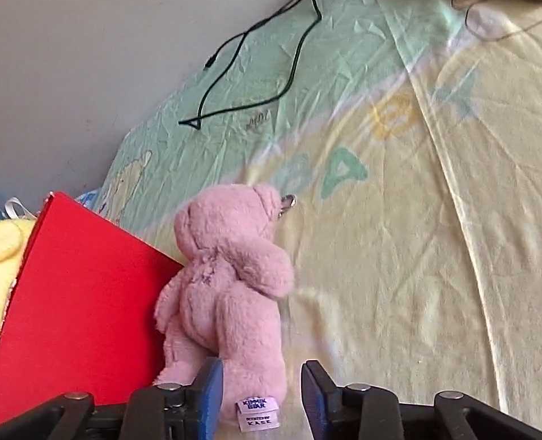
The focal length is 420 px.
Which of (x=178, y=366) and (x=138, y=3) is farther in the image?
(x=138, y=3)

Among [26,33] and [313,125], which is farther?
[26,33]

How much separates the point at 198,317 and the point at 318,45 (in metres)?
0.29

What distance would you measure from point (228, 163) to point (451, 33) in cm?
22.9

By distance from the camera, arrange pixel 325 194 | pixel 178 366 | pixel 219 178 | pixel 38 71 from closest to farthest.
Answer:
pixel 178 366, pixel 325 194, pixel 219 178, pixel 38 71

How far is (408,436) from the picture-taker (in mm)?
82

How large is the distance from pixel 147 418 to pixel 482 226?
0.542 feet

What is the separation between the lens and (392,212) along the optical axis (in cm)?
22.3

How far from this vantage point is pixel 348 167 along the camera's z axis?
0.27m

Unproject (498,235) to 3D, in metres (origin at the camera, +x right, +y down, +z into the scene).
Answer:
(0.102, 0.005, 0.171)

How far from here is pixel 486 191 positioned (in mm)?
187

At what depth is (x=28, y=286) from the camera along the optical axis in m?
0.22

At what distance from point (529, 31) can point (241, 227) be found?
224mm

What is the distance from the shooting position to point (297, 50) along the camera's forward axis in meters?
0.40

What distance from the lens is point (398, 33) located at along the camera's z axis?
0.31 metres

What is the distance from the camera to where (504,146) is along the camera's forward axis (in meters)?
0.19

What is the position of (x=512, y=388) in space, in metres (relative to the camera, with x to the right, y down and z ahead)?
(0.092, 0.061, 0.132)

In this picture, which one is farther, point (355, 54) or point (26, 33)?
point (26, 33)

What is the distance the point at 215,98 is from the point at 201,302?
0.35 m

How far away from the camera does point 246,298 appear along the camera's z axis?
0.705 feet

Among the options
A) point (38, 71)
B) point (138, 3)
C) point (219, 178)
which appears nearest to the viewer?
point (219, 178)

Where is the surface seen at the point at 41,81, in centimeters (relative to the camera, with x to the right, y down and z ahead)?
(-41.2, -26.2, 66.0)

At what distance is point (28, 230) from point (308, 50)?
306mm
